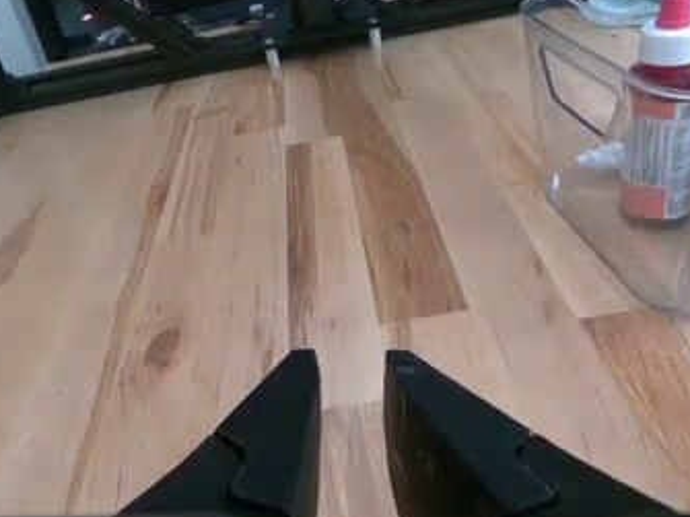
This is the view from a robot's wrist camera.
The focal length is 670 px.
Question: TCP to the pink-red bottle, side/vertical/depth components?
(A) right 14.6 centimetres; up 0.7 centimetres; forward 18.0 centimetres (B) left 14.6 centimetres; up 0.7 centimetres; forward 18.0 centimetres
Answer: A

